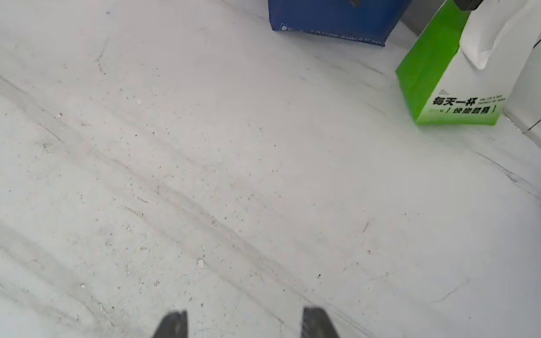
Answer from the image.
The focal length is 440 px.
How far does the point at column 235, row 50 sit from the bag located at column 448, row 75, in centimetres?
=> ~29.3 cm.
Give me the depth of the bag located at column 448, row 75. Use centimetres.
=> ~57.6 cm.
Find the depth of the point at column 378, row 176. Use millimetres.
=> ~578 mm.
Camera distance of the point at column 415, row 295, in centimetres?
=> ~51.7 cm.
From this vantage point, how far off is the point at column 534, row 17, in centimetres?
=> ~52.0 cm.
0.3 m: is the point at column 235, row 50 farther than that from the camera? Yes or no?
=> Yes.
